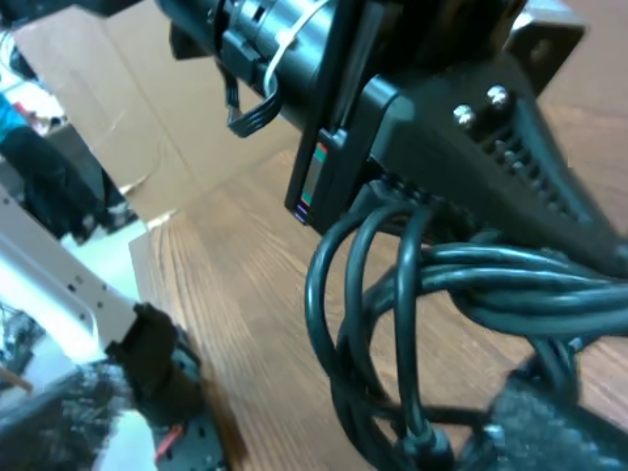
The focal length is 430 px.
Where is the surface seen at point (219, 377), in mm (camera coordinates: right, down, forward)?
(-122, 183, 547)

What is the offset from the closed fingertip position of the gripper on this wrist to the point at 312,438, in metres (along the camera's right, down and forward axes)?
(-0.002, 0.176, 0.343)

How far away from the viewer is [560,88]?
2.398 feet

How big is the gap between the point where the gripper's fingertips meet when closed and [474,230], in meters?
0.069

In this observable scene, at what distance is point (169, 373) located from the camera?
1.480 ft

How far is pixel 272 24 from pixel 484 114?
0.077 meters

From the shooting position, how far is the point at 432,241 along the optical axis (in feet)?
0.450

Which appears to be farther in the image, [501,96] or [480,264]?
[501,96]

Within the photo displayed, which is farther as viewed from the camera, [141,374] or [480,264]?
[141,374]

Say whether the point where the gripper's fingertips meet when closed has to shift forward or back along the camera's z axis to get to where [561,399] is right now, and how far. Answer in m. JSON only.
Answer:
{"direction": "back", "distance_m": 0.019}

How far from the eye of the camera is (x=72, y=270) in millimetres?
372

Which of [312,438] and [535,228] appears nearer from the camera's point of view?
[535,228]

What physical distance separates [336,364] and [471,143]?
0.233ft

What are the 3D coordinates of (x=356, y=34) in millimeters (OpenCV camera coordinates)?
(12, -57, 120)

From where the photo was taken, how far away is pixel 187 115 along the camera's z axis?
906 mm

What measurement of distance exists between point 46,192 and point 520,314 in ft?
11.359

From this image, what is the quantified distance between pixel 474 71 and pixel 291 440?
41.6 cm

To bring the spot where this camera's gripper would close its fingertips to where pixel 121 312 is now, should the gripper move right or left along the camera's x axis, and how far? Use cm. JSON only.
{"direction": "left", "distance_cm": 18.3}

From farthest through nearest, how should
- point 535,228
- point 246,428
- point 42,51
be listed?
1. point 42,51
2. point 246,428
3. point 535,228

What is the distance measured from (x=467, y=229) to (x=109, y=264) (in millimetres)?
3031

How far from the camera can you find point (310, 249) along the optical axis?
27.08 inches

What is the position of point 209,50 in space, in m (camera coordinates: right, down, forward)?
(-0.044, -0.079, 0.180)

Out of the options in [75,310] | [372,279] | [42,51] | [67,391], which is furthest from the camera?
[42,51]

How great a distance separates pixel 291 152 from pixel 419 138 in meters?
0.908

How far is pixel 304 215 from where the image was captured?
16.8 centimetres

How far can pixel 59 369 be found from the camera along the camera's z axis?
2093 mm

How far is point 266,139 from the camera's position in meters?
1.011
